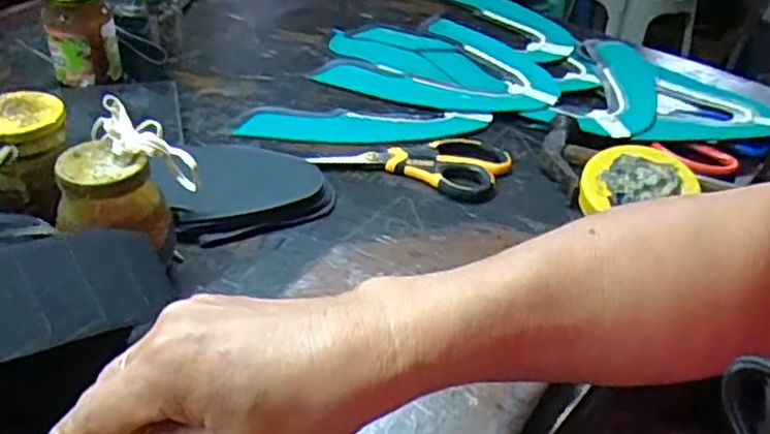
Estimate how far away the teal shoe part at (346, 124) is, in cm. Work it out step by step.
Edge pixels: (236, 119), (485, 128)
Physical span ≈ 24.1 cm
Span in pixels = sqrt((485 - 236)^2 + (128 - 119)^2) = 249 px
Focal length ≈ 690 px
Depth = focal length * physical span / span in pixels = 690 * 24.1 / 249 = 66.8 cm
